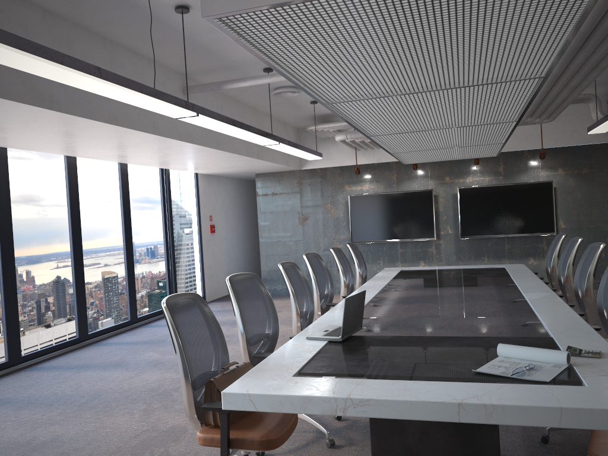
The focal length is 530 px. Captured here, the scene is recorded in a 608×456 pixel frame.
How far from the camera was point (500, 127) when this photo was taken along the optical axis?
5052 millimetres

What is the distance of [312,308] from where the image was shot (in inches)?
195

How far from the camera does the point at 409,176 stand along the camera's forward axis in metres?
10.1

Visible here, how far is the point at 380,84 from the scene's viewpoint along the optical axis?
10.2 ft

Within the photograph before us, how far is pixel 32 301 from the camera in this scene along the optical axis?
252 inches

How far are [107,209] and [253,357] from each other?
509 cm

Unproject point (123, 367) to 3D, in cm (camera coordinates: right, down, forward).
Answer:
(-202, 157, 591)

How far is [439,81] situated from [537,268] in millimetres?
7374

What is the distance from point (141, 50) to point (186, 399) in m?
3.85

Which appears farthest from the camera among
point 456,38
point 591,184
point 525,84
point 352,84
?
point 591,184

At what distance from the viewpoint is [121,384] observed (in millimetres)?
5287

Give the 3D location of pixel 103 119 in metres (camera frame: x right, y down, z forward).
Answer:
(-1.84, -1.00, 4.83)

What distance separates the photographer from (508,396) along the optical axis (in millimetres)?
2229

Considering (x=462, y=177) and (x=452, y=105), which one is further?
(x=462, y=177)

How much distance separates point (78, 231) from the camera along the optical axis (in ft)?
23.7

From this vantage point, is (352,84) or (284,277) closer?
(352,84)

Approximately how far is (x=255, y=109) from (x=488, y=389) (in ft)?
22.5

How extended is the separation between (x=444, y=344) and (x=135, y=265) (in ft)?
20.8

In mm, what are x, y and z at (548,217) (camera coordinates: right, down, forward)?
(4302, -183, 9250)

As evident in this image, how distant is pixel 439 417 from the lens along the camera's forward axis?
2.23 metres

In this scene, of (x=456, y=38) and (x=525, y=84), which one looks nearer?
(x=456, y=38)

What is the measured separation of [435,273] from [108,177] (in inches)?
195

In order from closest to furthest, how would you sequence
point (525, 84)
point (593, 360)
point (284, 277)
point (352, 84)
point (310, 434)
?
point (593, 360) → point (352, 84) → point (525, 84) → point (310, 434) → point (284, 277)
